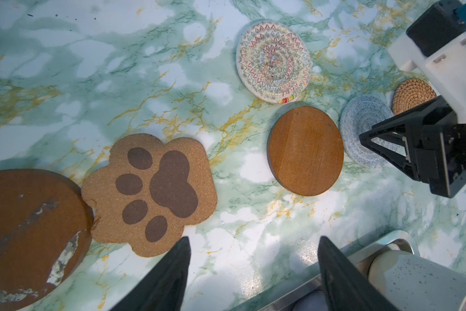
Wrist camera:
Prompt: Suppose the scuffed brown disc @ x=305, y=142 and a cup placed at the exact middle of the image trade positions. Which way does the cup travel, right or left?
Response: right

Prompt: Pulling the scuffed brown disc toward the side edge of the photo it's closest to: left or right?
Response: right

